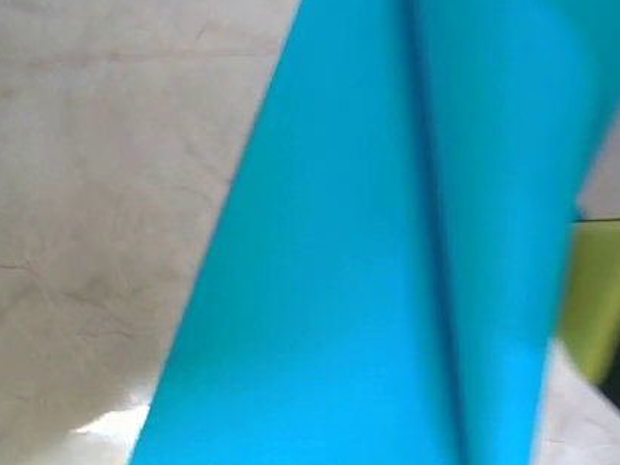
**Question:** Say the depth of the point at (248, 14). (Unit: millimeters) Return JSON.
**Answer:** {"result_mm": 102}

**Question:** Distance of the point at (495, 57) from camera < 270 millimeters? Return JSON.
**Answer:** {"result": true}

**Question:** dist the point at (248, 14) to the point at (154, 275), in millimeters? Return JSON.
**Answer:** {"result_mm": 47}

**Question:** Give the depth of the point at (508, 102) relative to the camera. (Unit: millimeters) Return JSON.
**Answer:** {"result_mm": 137}

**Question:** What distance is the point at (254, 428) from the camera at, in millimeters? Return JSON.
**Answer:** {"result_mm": 119}

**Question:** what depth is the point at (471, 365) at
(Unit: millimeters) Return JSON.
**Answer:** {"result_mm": 145}

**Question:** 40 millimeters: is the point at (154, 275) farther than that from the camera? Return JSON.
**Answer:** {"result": true}

